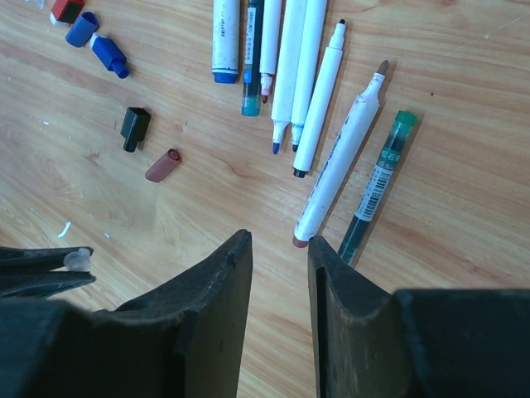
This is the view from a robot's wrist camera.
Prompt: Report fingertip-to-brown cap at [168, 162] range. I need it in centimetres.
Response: 13.9 cm

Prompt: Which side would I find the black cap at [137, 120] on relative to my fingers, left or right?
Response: left

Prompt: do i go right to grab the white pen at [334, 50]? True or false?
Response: true

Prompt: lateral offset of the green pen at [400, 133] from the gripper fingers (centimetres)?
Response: 5.7 cm to the right

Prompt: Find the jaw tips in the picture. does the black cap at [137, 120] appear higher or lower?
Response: higher

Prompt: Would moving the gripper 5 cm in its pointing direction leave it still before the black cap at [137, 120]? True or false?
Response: true

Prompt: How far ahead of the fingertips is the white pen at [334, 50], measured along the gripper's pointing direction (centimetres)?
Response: 9.0 cm

